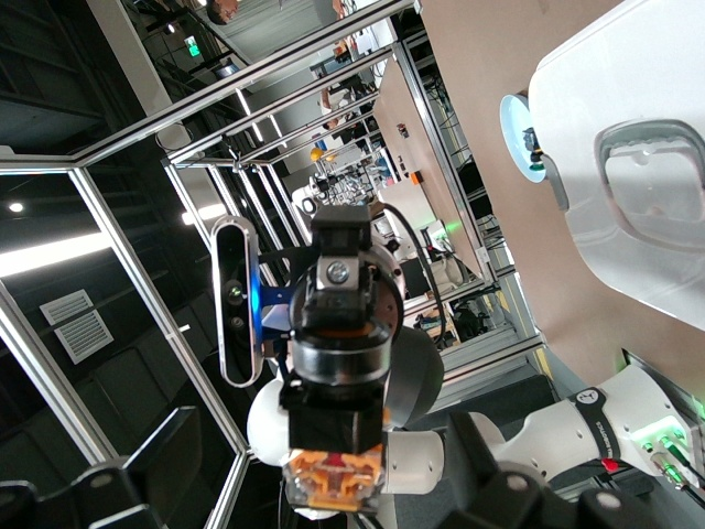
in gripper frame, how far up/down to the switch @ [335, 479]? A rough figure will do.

The gripper should go 0.10 m down.

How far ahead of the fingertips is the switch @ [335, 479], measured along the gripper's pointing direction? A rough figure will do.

I'd say 0.12 m.

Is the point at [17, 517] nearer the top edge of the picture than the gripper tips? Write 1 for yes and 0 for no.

0.

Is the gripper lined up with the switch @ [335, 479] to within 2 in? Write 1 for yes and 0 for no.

0

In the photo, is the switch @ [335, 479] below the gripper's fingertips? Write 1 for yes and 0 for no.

1.

